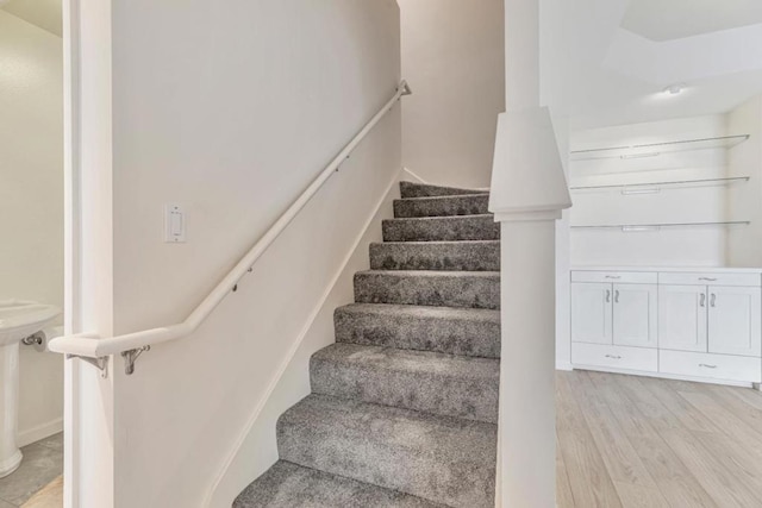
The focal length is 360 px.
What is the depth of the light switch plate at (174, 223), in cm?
105.9
